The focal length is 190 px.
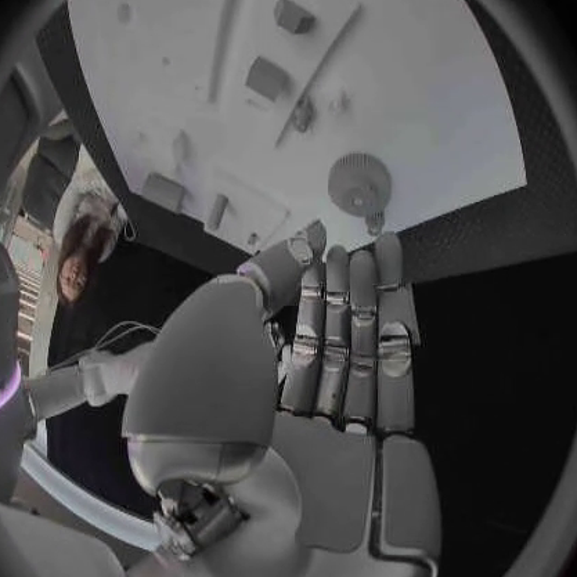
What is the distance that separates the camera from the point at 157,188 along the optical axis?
0.665 ft

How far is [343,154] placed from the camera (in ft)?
0.473

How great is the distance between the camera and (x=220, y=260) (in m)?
0.466

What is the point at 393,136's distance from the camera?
0.377 ft

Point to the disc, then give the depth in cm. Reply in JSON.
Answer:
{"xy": [357, 184], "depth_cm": 15.0}

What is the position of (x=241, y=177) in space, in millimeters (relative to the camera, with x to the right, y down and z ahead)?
(-52, -101, 195)

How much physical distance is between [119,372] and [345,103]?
48.4cm

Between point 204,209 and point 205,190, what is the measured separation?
0.152 feet

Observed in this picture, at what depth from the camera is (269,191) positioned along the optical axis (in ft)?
0.676

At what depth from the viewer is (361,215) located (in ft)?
0.561

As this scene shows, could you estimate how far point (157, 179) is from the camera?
200 millimetres

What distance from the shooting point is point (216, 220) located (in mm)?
206

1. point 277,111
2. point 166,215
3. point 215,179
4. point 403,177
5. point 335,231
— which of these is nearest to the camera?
point 277,111

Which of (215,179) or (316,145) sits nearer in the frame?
(316,145)

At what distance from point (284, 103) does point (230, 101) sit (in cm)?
4.3

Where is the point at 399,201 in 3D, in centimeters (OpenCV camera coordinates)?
(11.2, -7.1, 16.4)

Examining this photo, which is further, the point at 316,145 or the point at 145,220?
the point at 145,220

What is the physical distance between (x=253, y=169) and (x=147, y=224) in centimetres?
35.6
